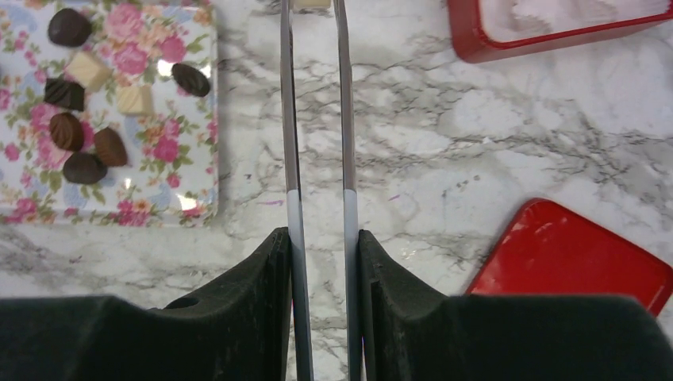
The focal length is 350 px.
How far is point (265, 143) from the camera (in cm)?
33.3
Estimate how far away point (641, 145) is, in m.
0.338
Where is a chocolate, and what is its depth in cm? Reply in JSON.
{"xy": [190, 78], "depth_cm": 30.5}
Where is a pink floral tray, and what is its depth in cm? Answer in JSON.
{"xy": [157, 192], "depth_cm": 33.6}
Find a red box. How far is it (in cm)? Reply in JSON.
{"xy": [478, 49], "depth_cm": 28.4}
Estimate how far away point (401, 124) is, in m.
0.332
